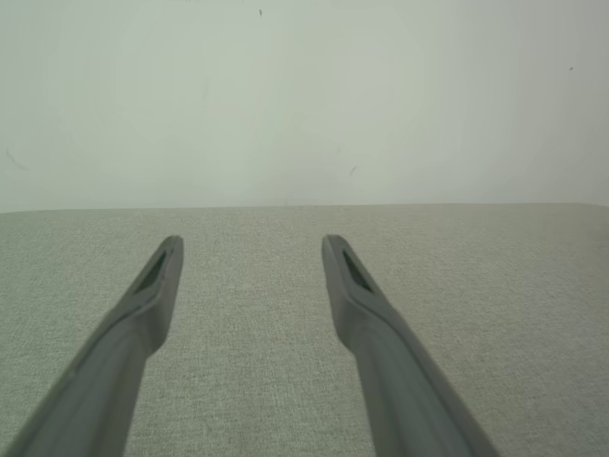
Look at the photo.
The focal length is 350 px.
Which is at less depth: the spot at pixel x=130, y=56 or the spot at pixel x=430, y=53?
The spot at pixel x=130, y=56.
How much greater is the camera distance to the spot at pixel x=255, y=232 than to the spot at pixel x=361, y=456? In cm, please.
18.2cm.
Please identify which of the spot at pixel x=135, y=74 and the spot at pixel x=293, y=150 is nearest the camera.
The spot at pixel x=135, y=74.
What is the depth value of the spot at pixel x=473, y=11? In cm, please.
56.6cm.
